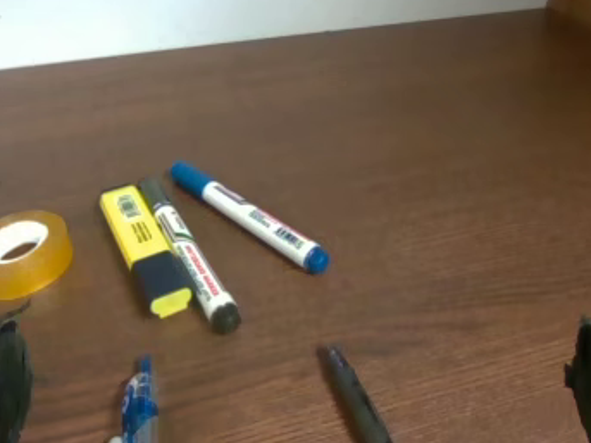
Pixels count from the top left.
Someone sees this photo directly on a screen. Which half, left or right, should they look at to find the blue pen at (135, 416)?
left

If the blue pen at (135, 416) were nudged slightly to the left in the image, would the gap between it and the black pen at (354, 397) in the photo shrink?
no

